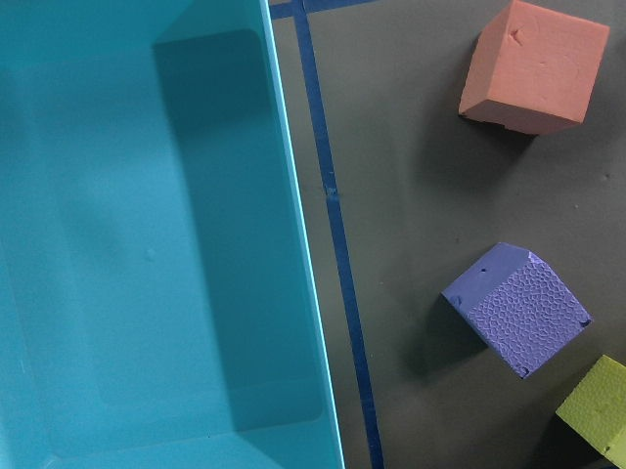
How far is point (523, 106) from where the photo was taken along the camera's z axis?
0.279m

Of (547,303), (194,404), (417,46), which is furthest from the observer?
(194,404)

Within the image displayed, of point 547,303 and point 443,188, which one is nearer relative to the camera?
point 547,303

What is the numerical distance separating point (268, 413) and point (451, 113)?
0.269 metres

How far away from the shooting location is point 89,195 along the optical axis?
0.339 metres

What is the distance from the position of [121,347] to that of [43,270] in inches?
3.26

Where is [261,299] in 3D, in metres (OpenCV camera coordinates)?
(-0.040, 0.048, 0.349)

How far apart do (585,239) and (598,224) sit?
0.049 feet

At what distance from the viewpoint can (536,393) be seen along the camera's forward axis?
0.360 metres

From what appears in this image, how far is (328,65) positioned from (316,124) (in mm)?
43

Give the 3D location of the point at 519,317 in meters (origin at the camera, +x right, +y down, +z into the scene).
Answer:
(0.133, 0.051, 0.293)

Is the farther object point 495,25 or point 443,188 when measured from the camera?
point 443,188

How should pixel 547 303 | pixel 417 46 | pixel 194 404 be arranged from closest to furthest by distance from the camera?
pixel 547 303
pixel 417 46
pixel 194 404

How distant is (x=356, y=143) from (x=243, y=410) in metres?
0.225

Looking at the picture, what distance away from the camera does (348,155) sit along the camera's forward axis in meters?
0.338

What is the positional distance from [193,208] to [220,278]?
57mm

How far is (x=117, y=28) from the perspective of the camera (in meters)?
0.298

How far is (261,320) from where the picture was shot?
1.150 ft

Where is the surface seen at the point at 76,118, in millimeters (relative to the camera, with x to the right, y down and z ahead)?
(-173, -87, 332)

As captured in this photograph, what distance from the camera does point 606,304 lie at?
353mm

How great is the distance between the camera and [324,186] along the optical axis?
0.340m

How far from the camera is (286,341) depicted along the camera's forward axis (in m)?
0.353
